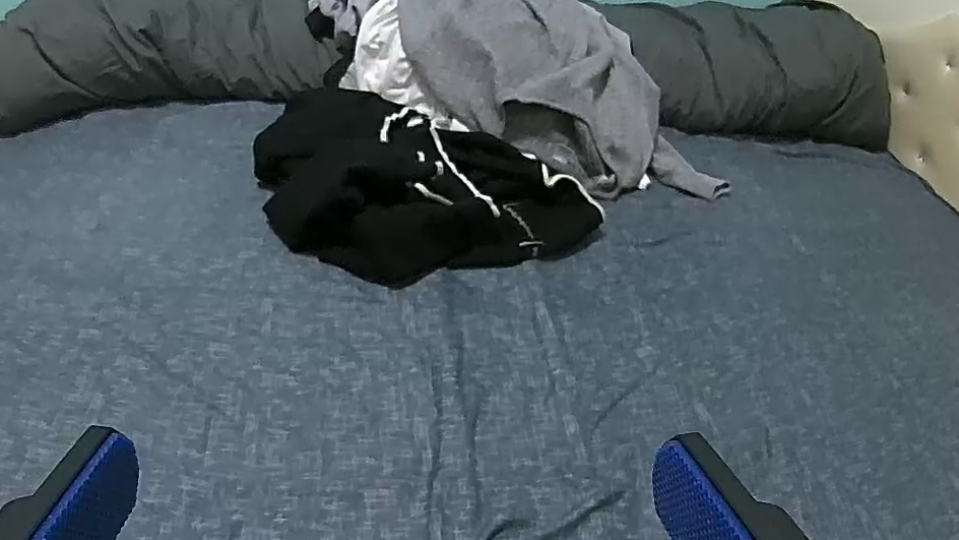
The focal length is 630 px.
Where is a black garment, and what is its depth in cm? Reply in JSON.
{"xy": [394, 197], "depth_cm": 66.7}
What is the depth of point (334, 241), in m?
0.67
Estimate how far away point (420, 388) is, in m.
0.53
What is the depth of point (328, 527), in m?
0.42
